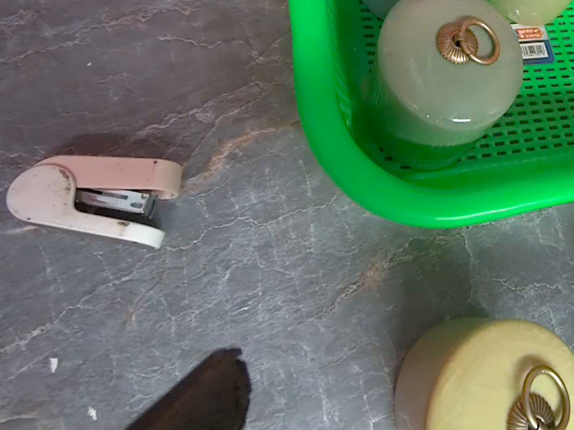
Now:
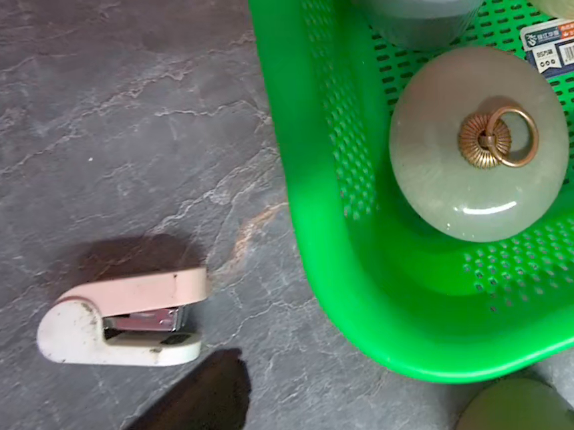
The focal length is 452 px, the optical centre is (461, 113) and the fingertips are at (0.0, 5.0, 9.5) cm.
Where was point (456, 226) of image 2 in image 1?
[426, 107]
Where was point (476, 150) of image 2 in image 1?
[450, 48]
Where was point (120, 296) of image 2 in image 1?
[98, 170]
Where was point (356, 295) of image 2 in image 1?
[345, 144]
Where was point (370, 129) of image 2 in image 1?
[351, 64]
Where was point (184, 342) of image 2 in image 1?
[151, 225]
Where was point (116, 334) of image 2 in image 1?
[85, 207]
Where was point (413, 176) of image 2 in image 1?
[395, 64]
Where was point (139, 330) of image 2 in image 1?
[108, 208]
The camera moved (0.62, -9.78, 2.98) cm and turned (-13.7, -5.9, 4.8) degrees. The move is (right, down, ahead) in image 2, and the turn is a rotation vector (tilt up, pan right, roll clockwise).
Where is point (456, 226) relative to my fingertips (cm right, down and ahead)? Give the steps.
Same point in image 1: (426, 107)
Lens distortion: small
Corrected for the turn = (426, 107) rotated by (13.7, 5.9, -4.8) degrees = (467, -2)
Disparity in y = -2 - 226 = -228 px
Pixels from centre = -2 - 113 = -115 px
Depth = (focal length · move down - pixels from centre · move ahead) / disparity = (452 · (-9.78) - (-115) · 2.98) / (-228) = (-4420.56 - (-342.7)) / (-228) = -4077.86 / (-228) = 17.9 cm
Right of the camera ≈ -0.2 cm
Down from the camera ≈ 4.2 cm
From the fingertips = (right, down, depth) - fingertips = (-0.2, 4.2, 17.9) - (0.0, 5.0, 9.5) = (-0.2, -0.8, 8.4) cm
Would closing now pinch that exact spot? no
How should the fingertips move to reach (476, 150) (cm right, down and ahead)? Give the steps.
Same point in image 1: (450, 48)
Lens distortion: small
Corrected for the turn = (450, 48) rotated by (13.7, 5.9, -4.8) degrees = (487, -70)
Disparity in y = -70 - 150 = -220 px
Pixels from centre = -70 - 113 = -183 px
Depth = (focal length · move down - pixels from centre · move ahead) / disparity = (452 · (-9.78) - (-183) · 2.98) / (-220) = (-4420.56 - (-545.34)) / (-220) = -3875.22 / (-220) = 17.6 cm
Right of the camera = (x - centre x) · depth / focal length = (476 - 461) · 17.6 / 452 = 0.6 cm
Down from the camera = (y - centre y) · depth / focal length = (150 - 113) · 17.6 / 452 = 1.4 cm
From the fingertips = (right, down, depth) - fingertips = (0.6, 1.4, 17.6) - (0.0, 5.0, 9.5) = (0.6, -3.6, 8.1) cm
Would closing now pinch that exact spot? no
